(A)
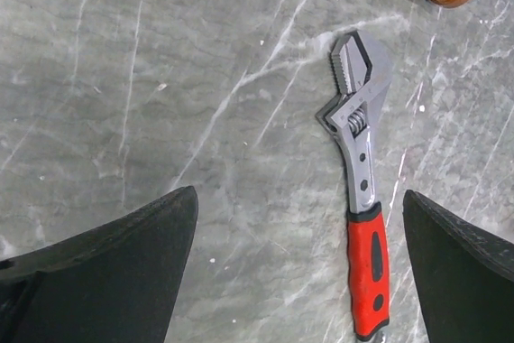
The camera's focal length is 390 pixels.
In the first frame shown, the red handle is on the right.
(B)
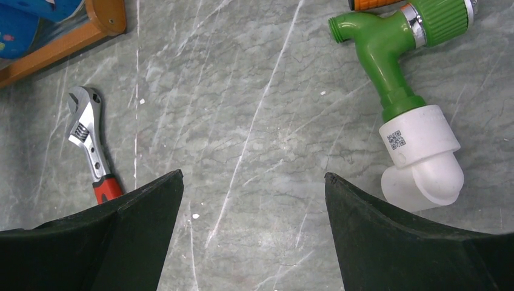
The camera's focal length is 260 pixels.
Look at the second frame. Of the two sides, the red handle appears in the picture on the left.
